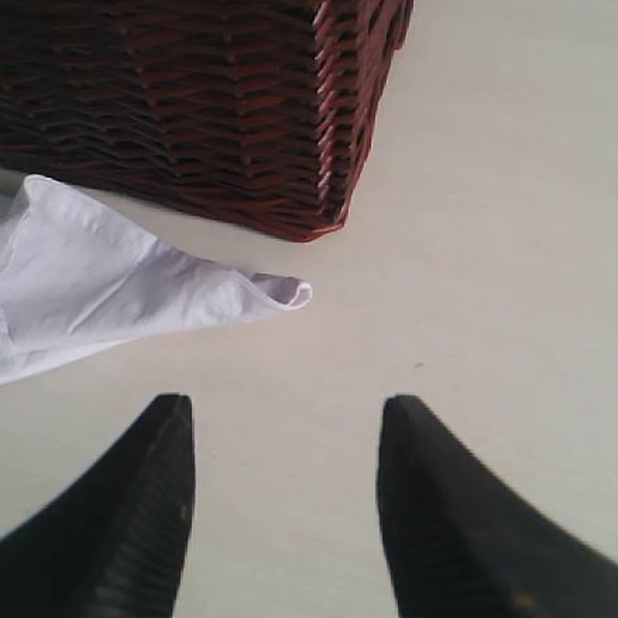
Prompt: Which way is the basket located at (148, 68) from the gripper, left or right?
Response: left

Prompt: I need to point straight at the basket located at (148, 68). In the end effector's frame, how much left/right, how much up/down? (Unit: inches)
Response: left 2.3 and up 1.6

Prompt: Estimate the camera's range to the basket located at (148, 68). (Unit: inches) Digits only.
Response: 12.3

